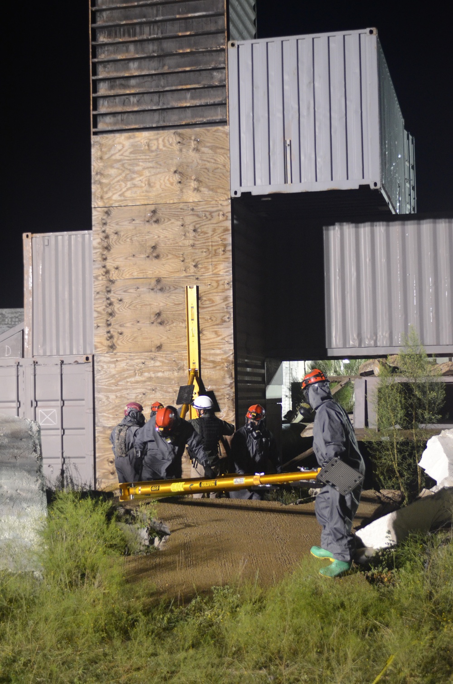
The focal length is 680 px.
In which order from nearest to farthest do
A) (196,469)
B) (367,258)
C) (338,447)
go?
(338,447) → (196,469) → (367,258)

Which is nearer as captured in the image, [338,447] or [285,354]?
[338,447]

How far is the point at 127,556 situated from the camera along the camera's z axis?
6.18 meters

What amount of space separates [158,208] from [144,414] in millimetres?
3184

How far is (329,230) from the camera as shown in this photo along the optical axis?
38.0 feet

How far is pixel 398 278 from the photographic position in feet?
36.9

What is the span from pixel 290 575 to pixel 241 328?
18.1 ft

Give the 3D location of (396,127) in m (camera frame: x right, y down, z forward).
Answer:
(3.30, -4.18, 13.17)

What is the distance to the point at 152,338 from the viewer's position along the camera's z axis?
408 inches

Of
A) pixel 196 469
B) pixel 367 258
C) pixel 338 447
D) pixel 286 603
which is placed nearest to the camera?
pixel 286 603

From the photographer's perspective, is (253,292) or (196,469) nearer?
(196,469)

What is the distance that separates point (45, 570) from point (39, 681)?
135 centimetres

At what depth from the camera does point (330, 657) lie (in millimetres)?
4371

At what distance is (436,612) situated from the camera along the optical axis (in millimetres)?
4941

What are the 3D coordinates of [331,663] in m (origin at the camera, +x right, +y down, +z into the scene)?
(0.67, 2.06, 4.34)

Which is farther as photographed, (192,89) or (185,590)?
(192,89)

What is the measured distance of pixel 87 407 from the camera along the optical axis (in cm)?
1090

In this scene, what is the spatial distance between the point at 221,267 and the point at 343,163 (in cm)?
234

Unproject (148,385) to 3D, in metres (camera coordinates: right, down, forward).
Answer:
(-1.19, 0.66, 10.34)

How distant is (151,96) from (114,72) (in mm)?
716

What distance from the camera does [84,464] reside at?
11.1 meters

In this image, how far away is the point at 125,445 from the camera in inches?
372

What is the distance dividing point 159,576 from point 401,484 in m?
5.32
